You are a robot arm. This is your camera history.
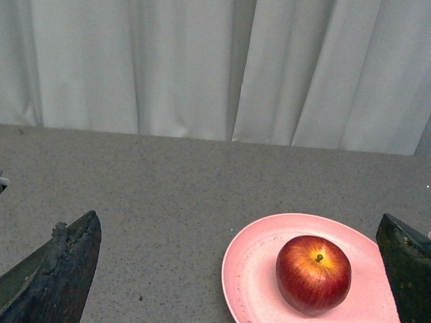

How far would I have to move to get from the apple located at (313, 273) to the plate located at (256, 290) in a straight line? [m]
About 0.086 m
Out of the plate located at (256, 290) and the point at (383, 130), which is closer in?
The plate located at (256, 290)
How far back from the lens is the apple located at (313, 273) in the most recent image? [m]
About 0.347 m
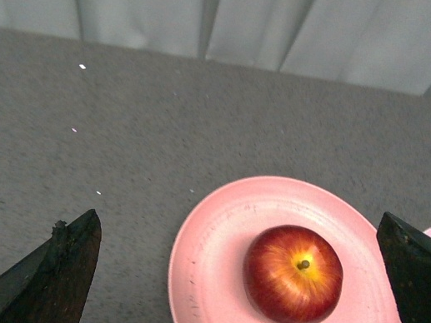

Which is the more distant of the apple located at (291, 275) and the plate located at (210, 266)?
The plate
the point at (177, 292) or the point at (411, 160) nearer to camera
The point at (177, 292)
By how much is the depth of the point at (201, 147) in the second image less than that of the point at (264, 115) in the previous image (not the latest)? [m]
0.261 m
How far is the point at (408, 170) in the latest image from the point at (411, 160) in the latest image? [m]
About 0.025 m
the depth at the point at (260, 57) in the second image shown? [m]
About 0.546 m
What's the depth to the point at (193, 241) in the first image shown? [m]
About 0.469 m
